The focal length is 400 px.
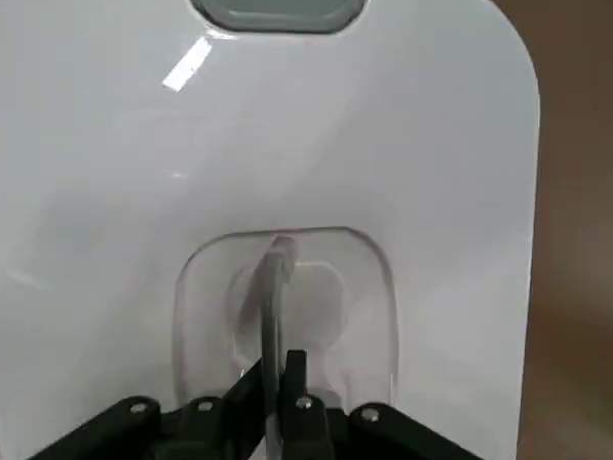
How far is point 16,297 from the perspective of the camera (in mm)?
151

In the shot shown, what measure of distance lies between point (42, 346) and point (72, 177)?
2.67 inches

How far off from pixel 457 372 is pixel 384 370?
35 mm

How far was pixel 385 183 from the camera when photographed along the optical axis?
0.565 feet

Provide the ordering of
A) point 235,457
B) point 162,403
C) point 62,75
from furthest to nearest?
point 162,403 → point 62,75 → point 235,457

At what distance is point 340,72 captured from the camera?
0.539 feet

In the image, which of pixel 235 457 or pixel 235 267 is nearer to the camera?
pixel 235 457

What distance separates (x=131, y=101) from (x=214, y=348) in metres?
0.11

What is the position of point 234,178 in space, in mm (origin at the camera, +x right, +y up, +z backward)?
(-29, 21, -162)

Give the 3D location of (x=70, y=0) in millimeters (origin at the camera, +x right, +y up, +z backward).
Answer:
(-85, 83, -141)

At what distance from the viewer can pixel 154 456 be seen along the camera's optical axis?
94 millimetres

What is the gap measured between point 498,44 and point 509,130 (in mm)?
37

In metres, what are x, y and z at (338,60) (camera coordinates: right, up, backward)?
(0.013, 0.070, -0.164)

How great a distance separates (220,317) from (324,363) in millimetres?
50

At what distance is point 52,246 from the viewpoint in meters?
0.15

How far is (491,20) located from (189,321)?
181 millimetres

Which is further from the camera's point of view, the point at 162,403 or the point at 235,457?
the point at 162,403

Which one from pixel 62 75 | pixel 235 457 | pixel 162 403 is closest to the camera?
pixel 235 457

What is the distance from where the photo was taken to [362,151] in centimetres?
16.9

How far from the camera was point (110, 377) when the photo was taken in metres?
0.16

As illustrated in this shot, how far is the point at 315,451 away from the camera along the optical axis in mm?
83

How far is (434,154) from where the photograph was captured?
0.571 ft

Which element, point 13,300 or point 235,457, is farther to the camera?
point 13,300
